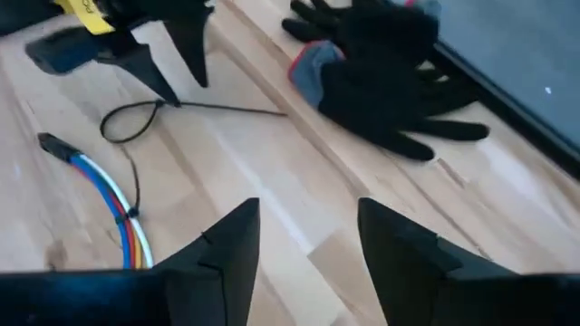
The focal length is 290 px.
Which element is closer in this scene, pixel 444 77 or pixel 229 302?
pixel 229 302

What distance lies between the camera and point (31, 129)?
0.288m

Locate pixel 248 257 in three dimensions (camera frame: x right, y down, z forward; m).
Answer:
(-0.011, 0.026, 0.078)

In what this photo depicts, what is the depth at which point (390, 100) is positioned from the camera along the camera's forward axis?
1.003 ft

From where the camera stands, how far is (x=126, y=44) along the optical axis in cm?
22.9

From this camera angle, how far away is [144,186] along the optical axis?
272 millimetres

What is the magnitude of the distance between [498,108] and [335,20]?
21.6 centimetres

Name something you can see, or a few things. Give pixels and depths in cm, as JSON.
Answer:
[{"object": "thin black ziptie", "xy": [155, 114], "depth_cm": 30.7}]

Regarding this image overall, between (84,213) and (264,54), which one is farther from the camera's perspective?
(264,54)

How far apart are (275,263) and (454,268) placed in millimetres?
208

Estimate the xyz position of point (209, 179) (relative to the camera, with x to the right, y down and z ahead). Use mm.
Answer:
(-75, 17, 280)

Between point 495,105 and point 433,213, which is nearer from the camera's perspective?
point 433,213

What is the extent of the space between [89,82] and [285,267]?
0.942 feet

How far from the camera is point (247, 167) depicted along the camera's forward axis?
28.9 cm

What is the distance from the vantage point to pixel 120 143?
289 mm

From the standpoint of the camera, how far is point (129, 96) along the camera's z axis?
314 millimetres

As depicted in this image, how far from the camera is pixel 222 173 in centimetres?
28.4

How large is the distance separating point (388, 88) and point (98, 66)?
0.323m
